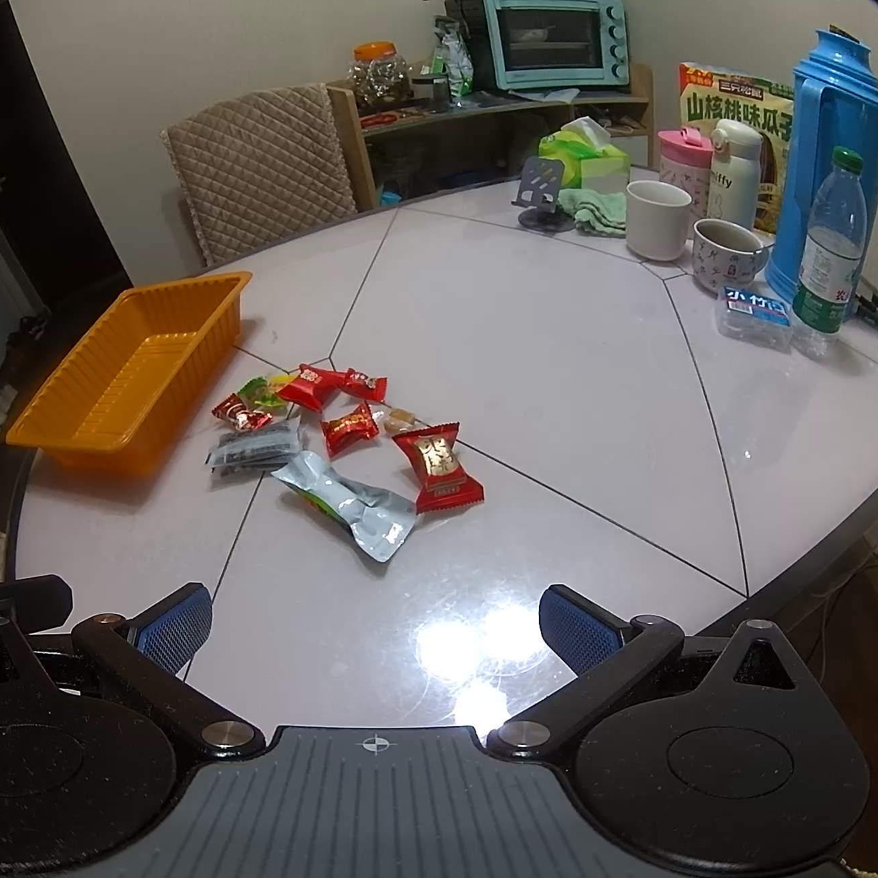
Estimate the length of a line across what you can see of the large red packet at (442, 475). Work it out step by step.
True span ≈ 6.4 cm
Edges: (426, 427), (453, 507)
Apparent span = √((453 - 426)² + (507 - 427)²) = 84 px
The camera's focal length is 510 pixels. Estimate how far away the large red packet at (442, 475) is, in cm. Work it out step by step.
Depth = focal length × true span / apparent span = 510 × 6.4 / 84 = 38.9 cm
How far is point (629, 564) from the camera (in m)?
0.31
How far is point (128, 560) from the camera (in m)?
0.40
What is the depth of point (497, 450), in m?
0.39
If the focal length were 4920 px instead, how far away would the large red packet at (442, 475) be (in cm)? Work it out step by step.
Depth = focal length × true span / apparent span = 4920 × 6.4 / 84 = 374.9 cm
